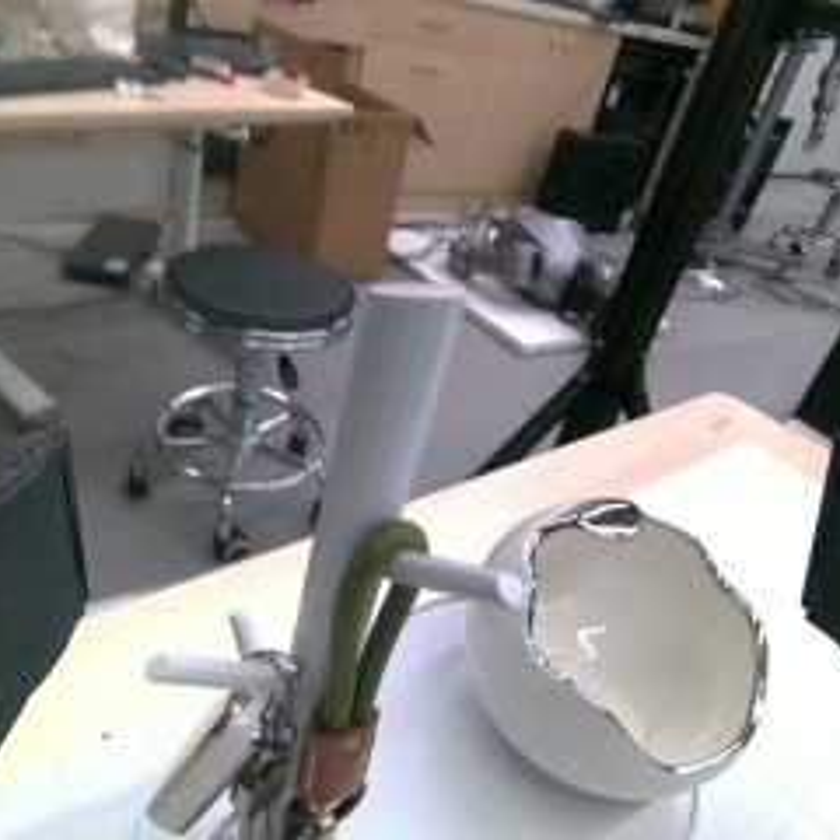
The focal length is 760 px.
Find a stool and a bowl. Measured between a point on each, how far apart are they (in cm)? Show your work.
Stool: pixel (250, 295), depth ≈ 118.7 cm
Bowl: pixel (621, 670), depth ≈ 38.7 cm
Offset across the image ≈ 44.9 cm
Depth offset = 118.7 − 38.7 = 80.0 cm
Straight-line distance = √(offset across the image² + depth offset²) = √(44.9² + 80.0²) = 91.7 cm
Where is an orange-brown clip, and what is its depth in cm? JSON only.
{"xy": [334, 750], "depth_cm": 20.8}
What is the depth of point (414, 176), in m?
3.111
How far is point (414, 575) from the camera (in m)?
0.171
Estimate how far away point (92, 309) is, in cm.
196.5
